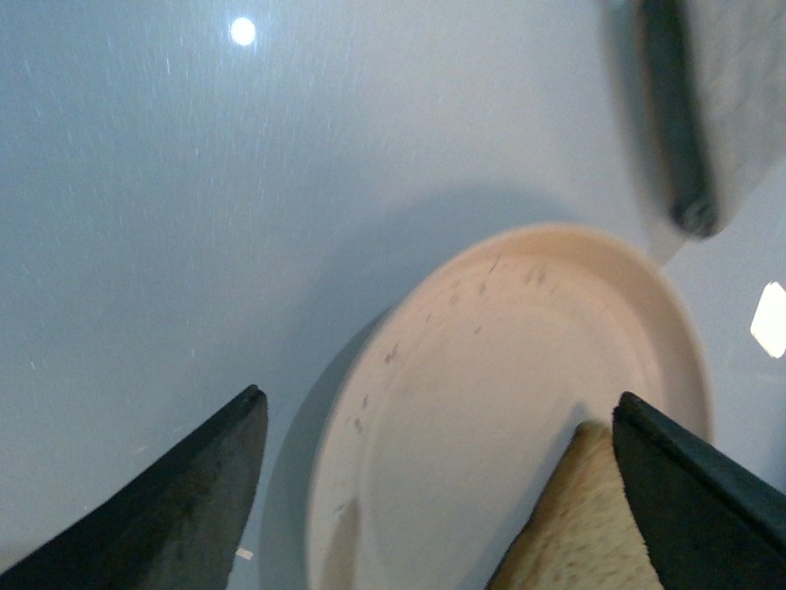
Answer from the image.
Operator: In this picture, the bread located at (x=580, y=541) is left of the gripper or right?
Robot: right
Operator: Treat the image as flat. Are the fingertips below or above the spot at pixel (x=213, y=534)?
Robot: above
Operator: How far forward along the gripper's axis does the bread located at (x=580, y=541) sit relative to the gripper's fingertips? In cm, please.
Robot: 5.3
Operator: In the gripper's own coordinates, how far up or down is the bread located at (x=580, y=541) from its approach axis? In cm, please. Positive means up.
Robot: -12.6
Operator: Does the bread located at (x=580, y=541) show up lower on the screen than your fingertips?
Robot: yes
